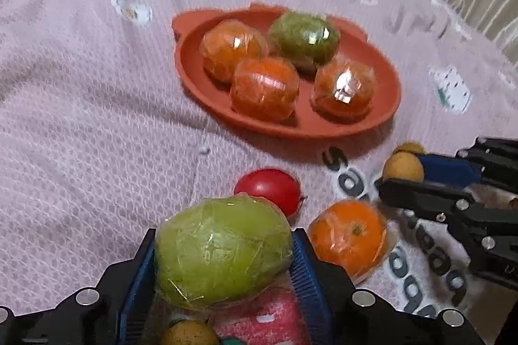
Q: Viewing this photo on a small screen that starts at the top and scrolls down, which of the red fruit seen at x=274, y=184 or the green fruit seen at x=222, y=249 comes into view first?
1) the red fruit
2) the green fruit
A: 1
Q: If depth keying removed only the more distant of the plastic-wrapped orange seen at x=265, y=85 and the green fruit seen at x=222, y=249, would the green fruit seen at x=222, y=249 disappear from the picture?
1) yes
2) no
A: 2
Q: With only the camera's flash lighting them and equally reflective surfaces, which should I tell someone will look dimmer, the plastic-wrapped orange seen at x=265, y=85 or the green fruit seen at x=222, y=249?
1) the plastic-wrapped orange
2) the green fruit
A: 1
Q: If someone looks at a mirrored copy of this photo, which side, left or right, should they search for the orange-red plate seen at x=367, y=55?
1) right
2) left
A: 2
